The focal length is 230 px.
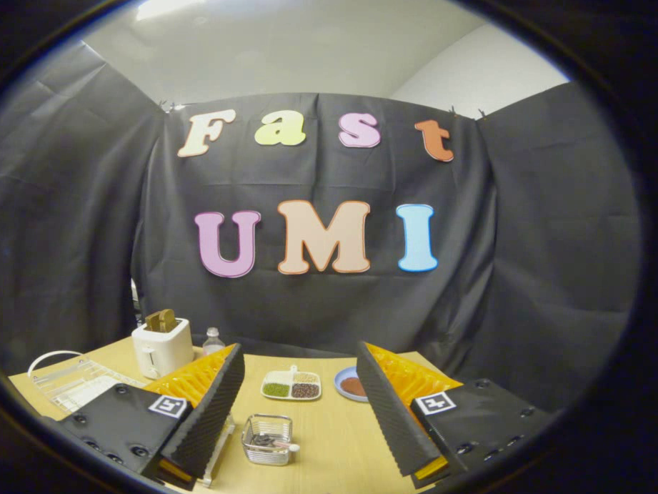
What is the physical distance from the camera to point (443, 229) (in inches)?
37.19

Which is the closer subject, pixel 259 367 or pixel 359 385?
pixel 359 385

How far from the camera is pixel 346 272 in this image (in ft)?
2.978

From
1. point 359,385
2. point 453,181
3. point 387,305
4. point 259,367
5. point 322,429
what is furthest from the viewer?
point 453,181

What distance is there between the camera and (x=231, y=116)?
1015 millimetres

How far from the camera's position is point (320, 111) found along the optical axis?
3.355 feet

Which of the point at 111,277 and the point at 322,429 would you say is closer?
the point at 322,429

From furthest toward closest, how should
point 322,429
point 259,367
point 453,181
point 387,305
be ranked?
point 453,181, point 387,305, point 259,367, point 322,429

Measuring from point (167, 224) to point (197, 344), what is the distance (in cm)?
66.0

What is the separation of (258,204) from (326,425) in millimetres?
924

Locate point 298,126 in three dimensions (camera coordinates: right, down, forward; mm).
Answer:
(-135, -686, 1012)

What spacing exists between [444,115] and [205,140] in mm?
1355

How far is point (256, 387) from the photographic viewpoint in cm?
51.3

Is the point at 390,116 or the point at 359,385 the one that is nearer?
the point at 359,385

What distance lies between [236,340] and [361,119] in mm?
1351

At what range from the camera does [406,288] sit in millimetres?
892

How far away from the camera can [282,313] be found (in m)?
0.887

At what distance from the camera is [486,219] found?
3.058 feet

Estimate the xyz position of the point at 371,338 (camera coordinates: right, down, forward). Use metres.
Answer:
(0.177, 0.417, 0.864)

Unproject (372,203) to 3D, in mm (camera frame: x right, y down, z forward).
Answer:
(186, -210, 960)

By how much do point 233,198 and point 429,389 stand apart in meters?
1.027

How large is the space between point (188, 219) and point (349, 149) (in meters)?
0.826

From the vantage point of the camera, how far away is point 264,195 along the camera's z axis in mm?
947
